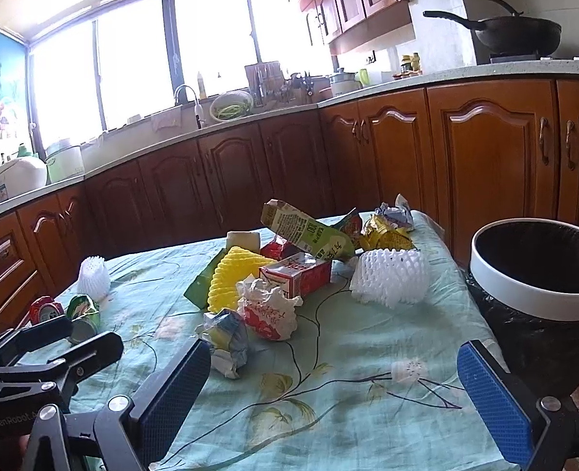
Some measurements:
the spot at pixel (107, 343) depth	5.6 inches
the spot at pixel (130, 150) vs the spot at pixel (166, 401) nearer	the spot at pixel (166, 401)
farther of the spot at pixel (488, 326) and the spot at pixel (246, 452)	the spot at pixel (488, 326)
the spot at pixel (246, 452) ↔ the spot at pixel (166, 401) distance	5.3 inches
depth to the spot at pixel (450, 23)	33.3 inches
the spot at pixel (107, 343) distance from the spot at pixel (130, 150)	83.4 inches
